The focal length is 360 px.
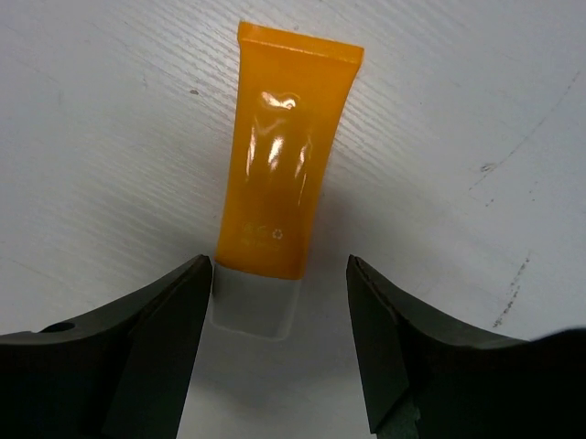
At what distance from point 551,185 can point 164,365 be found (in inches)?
6.48

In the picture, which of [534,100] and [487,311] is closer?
[534,100]

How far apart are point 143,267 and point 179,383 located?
2.34 inches

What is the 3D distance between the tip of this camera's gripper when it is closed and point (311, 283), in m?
0.02

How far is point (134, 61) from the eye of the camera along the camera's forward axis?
13.5 cm

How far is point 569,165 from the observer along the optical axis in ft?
0.49

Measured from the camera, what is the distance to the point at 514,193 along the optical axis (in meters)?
0.15

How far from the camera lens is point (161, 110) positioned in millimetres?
139

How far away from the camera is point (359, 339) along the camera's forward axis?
124 mm

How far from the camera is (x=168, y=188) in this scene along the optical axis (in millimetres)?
146

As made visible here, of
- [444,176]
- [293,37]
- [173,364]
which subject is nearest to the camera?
[173,364]

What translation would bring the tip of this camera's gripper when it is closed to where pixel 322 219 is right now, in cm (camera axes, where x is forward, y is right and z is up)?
(0.2, 1.9, 1.9)

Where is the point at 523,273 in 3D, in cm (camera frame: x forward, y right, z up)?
(16.0, 10.4, -2.2)

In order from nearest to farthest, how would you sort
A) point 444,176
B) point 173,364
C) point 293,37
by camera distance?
point 173,364 < point 293,37 < point 444,176

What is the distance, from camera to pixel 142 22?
5.18 inches

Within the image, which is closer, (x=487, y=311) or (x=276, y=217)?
(x=276, y=217)

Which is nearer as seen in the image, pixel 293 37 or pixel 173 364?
pixel 173 364

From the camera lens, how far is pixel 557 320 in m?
0.17

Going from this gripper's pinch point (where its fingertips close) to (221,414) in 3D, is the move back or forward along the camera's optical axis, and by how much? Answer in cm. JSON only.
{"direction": "forward", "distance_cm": 2.3}

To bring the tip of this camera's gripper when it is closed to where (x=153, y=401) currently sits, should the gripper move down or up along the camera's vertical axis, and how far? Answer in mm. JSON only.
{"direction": "down", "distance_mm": 29}

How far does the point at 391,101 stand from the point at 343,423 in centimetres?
15.2

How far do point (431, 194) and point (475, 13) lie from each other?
7.0 cm

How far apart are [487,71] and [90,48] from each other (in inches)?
6.02

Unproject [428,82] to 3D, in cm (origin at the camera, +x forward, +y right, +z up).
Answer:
(14.0, 5.3, 5.6)

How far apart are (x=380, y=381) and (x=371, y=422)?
0.02 metres

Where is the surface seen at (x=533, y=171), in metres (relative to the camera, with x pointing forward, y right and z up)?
(0.149, 0.101, 0.023)

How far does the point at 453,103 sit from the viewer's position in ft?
0.47
